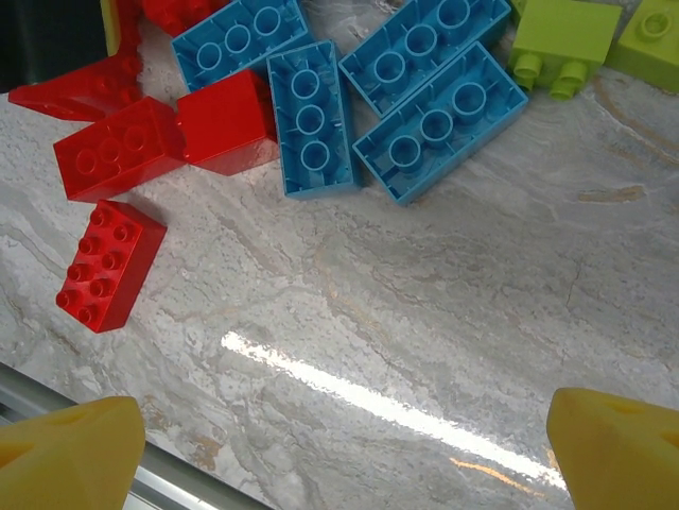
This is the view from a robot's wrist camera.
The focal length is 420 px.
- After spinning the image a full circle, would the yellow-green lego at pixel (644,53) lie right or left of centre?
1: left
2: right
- 2
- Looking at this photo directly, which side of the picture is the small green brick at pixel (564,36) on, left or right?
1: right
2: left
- 1
